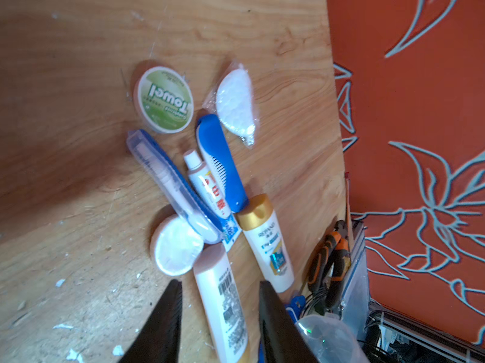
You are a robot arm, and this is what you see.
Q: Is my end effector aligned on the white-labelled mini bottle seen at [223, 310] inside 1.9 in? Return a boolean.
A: False
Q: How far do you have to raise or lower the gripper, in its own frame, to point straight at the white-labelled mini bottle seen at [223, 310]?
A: 91 mm down
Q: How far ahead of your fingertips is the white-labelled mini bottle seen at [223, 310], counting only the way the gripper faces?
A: ~46 mm
